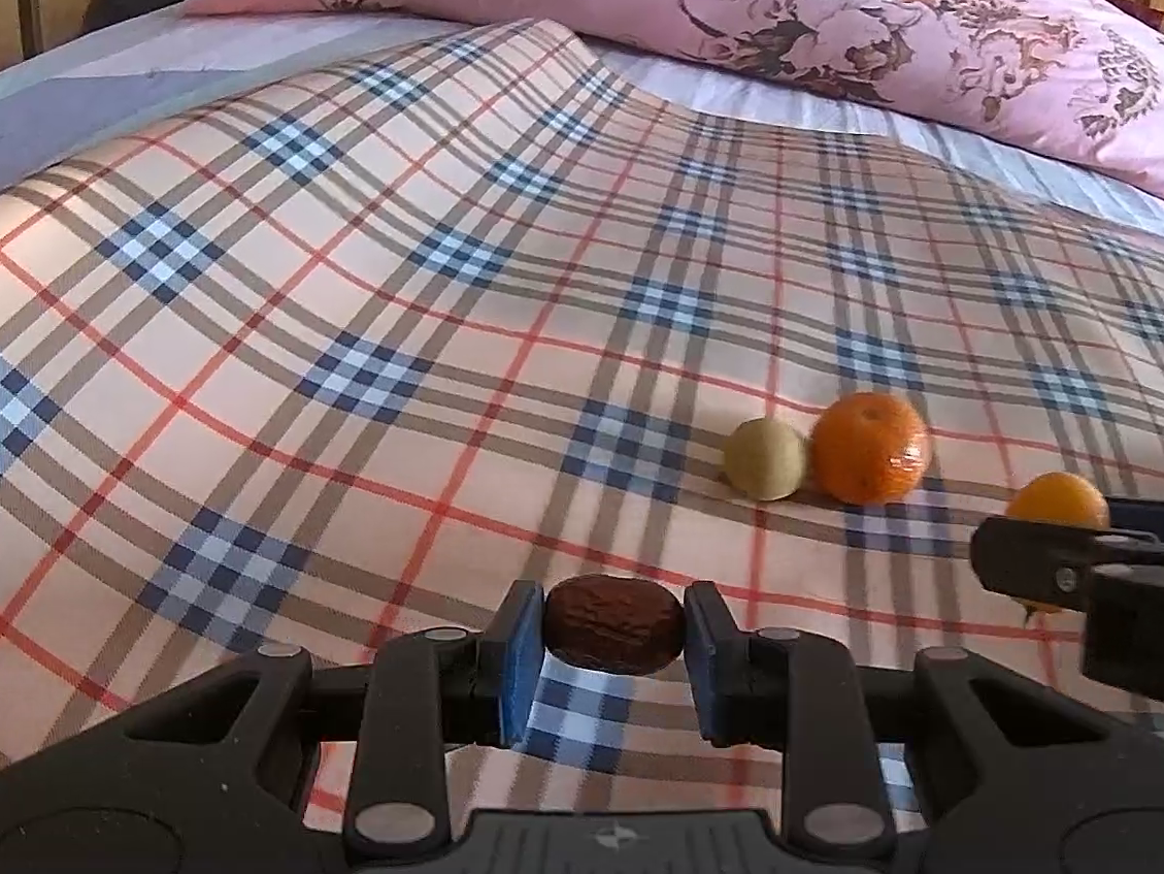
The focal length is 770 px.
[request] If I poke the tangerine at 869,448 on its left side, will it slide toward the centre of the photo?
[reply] no
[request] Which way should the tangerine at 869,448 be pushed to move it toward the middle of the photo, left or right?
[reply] left
